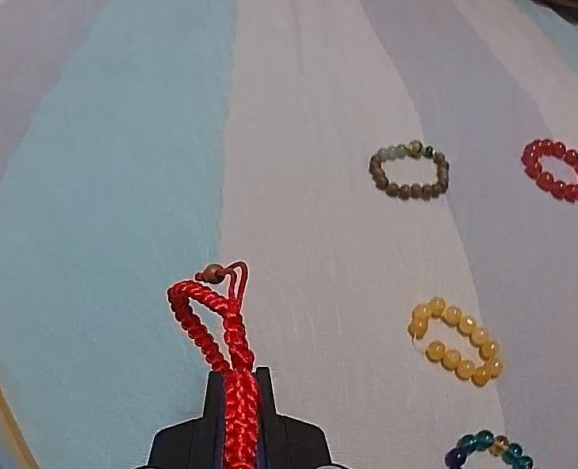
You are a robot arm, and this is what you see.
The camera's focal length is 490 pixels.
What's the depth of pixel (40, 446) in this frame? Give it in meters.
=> 0.188
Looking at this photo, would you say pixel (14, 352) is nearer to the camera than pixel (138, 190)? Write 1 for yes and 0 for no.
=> 1
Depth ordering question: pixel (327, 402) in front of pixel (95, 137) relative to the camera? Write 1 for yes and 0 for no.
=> 1
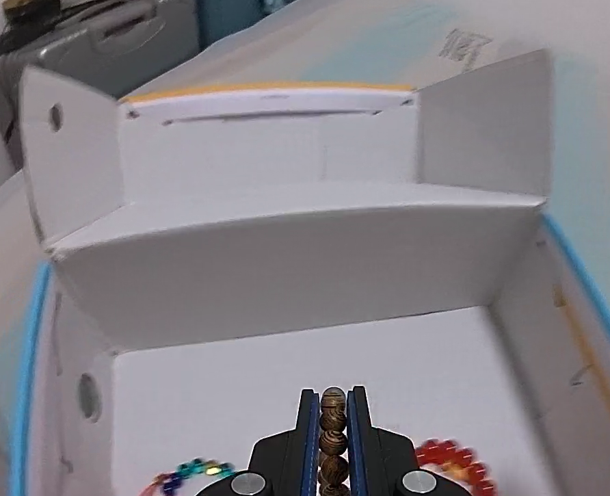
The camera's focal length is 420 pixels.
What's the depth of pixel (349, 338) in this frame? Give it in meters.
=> 0.326
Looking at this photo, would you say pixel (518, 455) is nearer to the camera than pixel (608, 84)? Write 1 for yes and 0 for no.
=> 1
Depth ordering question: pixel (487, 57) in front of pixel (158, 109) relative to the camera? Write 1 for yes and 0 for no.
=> 0
